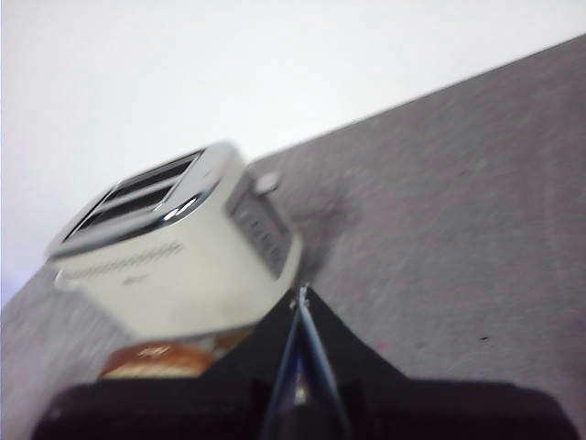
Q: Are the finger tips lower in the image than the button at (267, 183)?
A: yes
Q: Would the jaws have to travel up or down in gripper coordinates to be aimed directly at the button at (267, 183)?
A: down
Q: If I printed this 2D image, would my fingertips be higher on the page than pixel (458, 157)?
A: no
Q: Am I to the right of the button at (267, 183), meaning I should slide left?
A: yes
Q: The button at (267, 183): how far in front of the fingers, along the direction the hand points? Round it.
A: 0.32 metres
